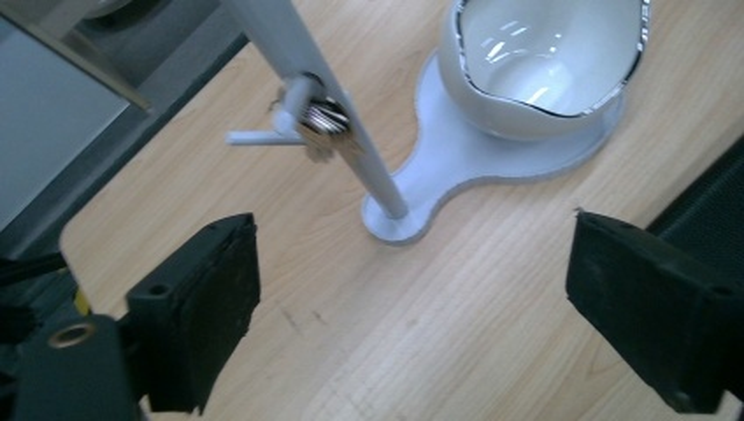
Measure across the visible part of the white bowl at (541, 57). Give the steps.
True span ~ 12.1 cm
Edge pixels: (441, 70), (632, 70)
Apparent span = 632 - 441 = 191 px
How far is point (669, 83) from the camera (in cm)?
30.3
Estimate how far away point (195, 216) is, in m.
0.385
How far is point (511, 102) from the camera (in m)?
0.235
